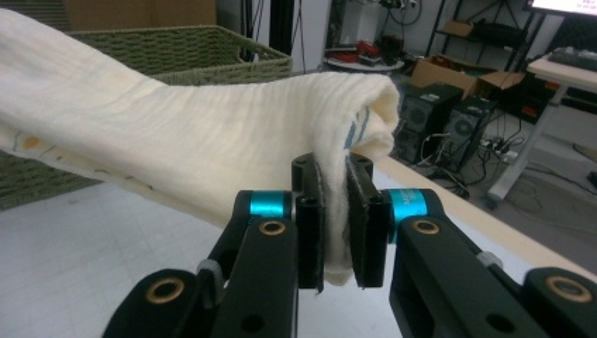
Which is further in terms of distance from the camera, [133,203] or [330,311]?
[133,203]

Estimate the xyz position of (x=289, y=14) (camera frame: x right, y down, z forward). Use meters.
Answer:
(-0.039, -0.680, 1.348)

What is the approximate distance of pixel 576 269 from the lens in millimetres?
339

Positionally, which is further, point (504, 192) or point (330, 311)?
point (504, 192)

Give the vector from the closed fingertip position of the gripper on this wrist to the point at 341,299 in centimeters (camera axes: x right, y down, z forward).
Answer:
(3.0, 11.1, 16.1)

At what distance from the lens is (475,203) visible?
1.490m

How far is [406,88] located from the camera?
9.347 feet

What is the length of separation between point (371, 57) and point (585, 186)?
1.836 m

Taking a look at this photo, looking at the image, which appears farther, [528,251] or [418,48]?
[418,48]

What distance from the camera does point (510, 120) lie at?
7.848ft

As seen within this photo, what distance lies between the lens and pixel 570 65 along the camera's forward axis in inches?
45.89

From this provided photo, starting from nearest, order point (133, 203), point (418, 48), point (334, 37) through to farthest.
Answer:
1. point (133, 203)
2. point (334, 37)
3. point (418, 48)

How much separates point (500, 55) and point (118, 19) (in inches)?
117.73

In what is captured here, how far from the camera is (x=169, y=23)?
1661 mm

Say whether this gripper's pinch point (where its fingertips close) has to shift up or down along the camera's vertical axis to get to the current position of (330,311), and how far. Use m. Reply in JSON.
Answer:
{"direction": "down", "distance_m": 0.117}

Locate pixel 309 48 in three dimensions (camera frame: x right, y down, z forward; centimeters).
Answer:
(8.5, -94.0, 239.7)

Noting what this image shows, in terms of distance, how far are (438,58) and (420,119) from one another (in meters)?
1.401

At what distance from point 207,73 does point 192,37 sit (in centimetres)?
26.4

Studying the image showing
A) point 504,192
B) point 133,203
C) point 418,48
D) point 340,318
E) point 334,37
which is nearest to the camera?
point 340,318

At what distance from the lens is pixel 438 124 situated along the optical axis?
5.459 ft

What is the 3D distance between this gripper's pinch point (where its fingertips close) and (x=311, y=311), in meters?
0.188

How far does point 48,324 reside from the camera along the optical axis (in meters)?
0.234

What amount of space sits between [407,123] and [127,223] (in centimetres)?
155.5

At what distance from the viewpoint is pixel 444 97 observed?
160.2 centimetres

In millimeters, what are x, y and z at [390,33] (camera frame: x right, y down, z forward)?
(1020, -1493, 3360)

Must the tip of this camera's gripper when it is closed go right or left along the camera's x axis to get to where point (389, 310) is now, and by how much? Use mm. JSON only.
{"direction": "right", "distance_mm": 71}

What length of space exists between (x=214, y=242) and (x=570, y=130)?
1782 millimetres
